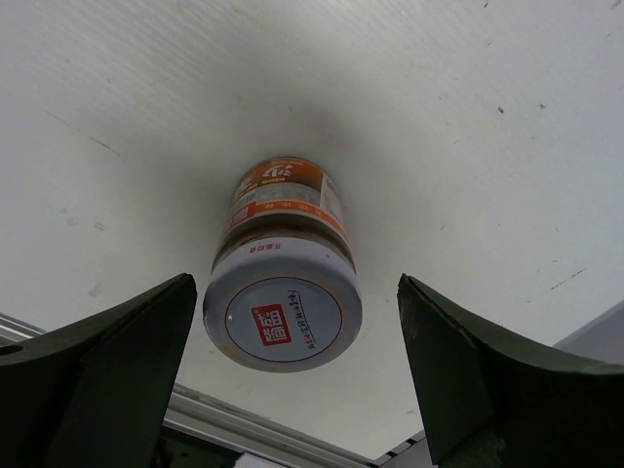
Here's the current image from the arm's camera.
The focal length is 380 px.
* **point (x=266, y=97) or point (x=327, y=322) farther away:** point (x=266, y=97)
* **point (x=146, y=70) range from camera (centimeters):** 18.1
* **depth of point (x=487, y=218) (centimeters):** 23.7
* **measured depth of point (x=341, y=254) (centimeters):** 14.5
